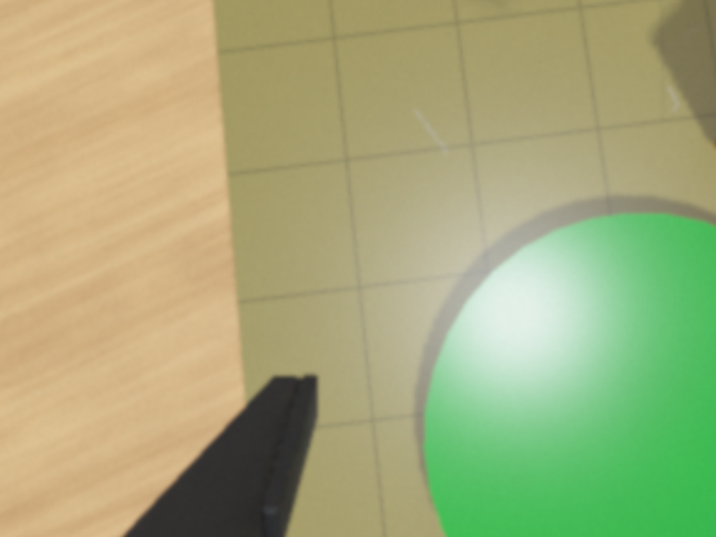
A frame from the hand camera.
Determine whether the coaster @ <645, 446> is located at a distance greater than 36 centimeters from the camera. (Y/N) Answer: N
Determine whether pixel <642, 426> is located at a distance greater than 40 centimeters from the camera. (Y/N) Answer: N
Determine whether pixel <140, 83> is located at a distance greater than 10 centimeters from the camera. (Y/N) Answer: Y
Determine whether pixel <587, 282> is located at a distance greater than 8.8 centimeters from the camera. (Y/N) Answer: Y
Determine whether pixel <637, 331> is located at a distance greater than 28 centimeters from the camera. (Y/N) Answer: N
